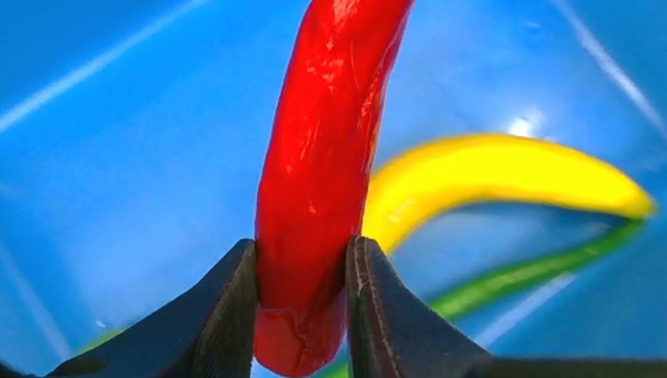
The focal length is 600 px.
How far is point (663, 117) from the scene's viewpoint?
31.3cm

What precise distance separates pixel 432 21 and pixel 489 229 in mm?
117

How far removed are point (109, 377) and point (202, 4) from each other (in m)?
0.287

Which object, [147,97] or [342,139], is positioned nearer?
[342,139]

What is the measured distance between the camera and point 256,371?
0.965 feet

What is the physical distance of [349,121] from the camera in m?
0.132

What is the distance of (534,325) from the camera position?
0.303 metres

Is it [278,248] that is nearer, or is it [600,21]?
[278,248]

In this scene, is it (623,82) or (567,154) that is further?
(623,82)

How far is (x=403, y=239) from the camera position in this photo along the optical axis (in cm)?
30.9

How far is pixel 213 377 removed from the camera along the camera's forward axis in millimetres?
86

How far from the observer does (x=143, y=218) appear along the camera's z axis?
0.304 m

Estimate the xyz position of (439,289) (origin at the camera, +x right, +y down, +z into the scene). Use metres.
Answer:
(0.054, 0.051, 0.306)

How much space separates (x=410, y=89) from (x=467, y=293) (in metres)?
0.110

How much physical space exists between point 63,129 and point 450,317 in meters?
0.219

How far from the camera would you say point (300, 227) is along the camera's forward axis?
0.449 feet

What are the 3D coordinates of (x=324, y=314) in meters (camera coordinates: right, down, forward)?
(-0.002, 0.031, 0.149)

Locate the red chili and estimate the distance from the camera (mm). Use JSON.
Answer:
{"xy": [349, 71], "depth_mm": 128}
